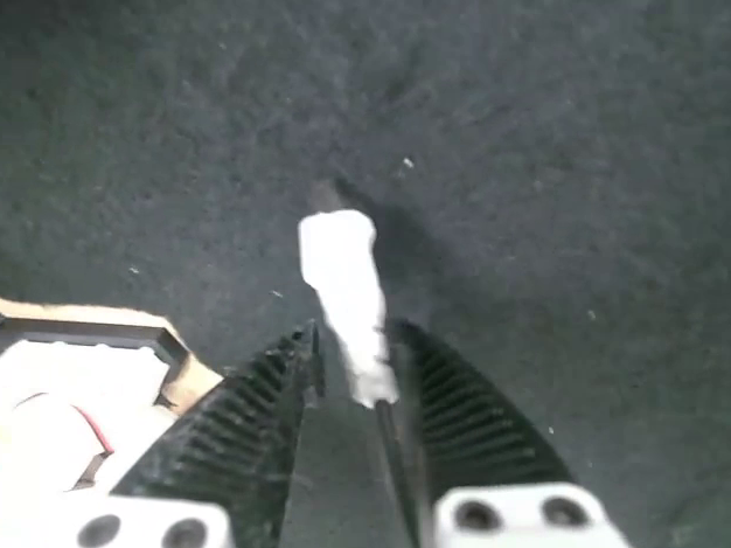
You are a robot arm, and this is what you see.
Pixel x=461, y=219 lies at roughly 5.3 inches from the camera.
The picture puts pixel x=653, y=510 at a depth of 7.2 inches.
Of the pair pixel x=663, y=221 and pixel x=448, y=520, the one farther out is pixel x=663, y=221.
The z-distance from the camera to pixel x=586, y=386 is 6.2 inches.
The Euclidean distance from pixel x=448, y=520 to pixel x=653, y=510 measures 5.9 inches.
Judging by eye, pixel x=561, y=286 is 5.5 inches from the camera.
